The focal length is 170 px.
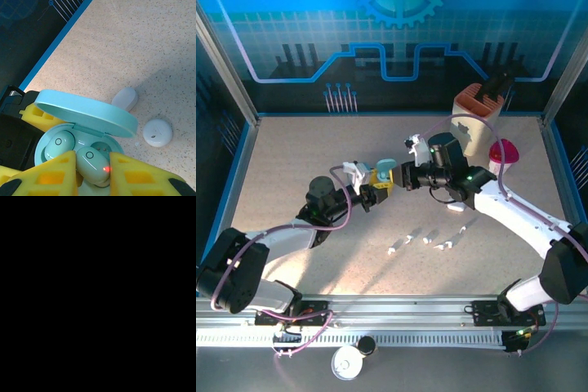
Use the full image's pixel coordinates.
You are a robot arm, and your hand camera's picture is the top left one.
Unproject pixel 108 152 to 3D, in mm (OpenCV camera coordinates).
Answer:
(6, 33, 101)

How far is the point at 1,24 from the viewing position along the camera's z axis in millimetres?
538

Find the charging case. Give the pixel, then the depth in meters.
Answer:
(82, 112), 0.079 meters

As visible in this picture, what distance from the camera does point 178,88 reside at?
33.0cm

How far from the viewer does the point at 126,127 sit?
0.083m

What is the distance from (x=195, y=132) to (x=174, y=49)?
184 mm

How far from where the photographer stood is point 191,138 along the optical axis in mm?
283

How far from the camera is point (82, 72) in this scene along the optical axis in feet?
1.610

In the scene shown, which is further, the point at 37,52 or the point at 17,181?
the point at 37,52

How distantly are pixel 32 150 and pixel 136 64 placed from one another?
1.051 ft

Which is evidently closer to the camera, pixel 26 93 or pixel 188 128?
pixel 26 93

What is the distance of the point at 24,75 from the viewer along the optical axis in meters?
0.662

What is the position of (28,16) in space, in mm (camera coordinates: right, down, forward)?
(-245, -289, 582)

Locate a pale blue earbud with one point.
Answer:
(91, 163)

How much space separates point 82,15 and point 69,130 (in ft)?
2.022

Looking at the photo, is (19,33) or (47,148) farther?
(19,33)

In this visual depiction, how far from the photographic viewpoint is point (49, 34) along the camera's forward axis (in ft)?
2.165

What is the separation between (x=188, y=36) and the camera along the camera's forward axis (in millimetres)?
368

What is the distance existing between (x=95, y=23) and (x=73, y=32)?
0.094 m
